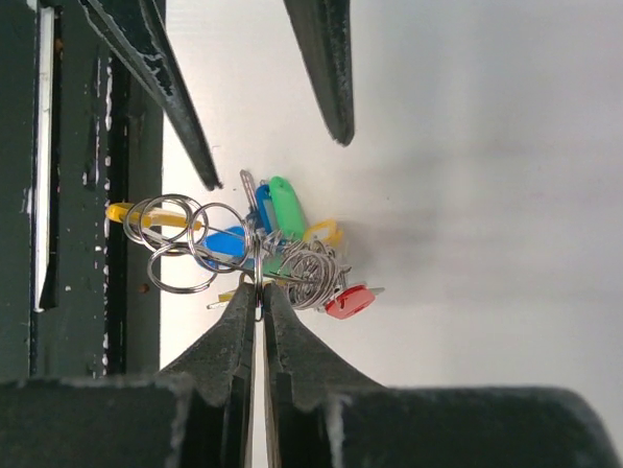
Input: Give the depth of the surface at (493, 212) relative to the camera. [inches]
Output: Approximately 12.2 inches.
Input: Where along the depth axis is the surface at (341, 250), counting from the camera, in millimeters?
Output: Around 312 millimeters.
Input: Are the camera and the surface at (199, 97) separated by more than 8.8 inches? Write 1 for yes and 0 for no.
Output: 1
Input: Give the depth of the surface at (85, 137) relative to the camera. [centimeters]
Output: About 32.1 centimeters from the camera.
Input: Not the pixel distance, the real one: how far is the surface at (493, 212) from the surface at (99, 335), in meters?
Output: It's about 0.289 meters.
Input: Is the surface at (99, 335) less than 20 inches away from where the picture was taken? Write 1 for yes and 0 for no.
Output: 1
